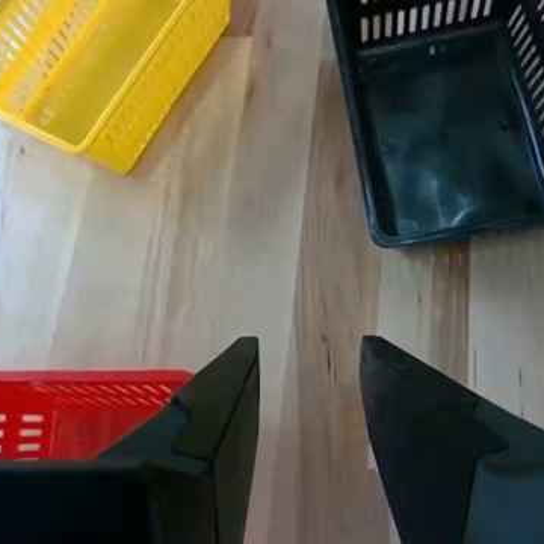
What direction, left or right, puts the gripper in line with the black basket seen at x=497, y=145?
right
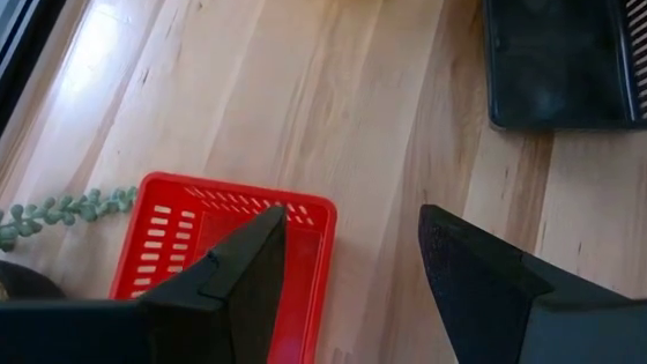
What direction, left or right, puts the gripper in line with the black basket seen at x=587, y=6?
right
